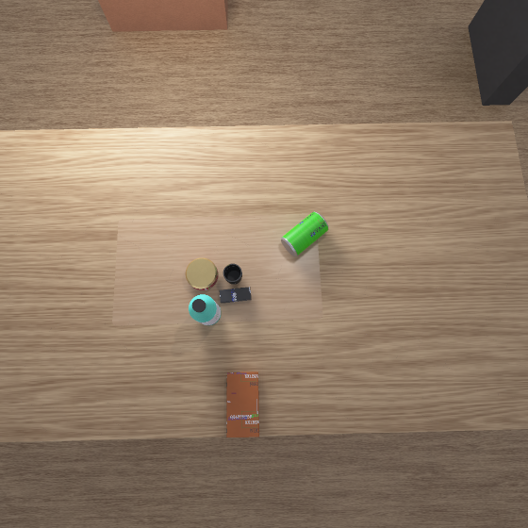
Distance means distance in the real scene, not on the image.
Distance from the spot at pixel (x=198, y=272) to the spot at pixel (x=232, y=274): 9.2 cm
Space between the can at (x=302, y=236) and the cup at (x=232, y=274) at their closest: 13.6 cm
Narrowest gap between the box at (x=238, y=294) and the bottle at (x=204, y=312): 0.9 cm
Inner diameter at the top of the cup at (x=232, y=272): 4.3 cm
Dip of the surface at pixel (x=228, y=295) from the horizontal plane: 1°
